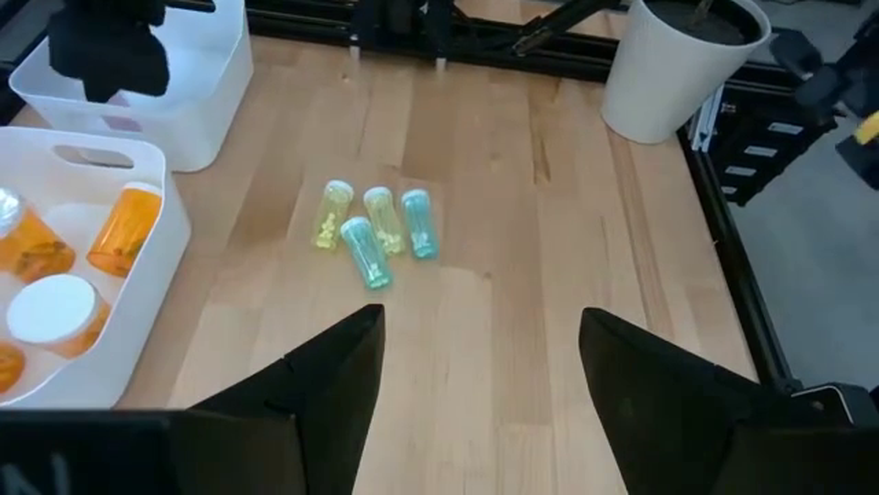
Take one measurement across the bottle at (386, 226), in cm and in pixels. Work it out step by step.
True size: about 6.4 cm
Edge pixels: (374, 187), (395, 254)
Size in the image = sqrt((395 - 374)^2 + (254 - 187)^2) = 70 px
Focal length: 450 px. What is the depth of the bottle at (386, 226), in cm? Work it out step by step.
Depth = focal length * true size / size in the image = 450 * 6.4 / 70 = 41.1 cm
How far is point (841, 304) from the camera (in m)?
1.519
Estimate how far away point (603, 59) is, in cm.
58.4
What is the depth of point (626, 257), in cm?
43.4
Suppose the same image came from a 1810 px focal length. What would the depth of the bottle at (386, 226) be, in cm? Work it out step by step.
Depth = focal length * true size / size in the image = 1810 * 6.4 / 70 = 165.5 cm
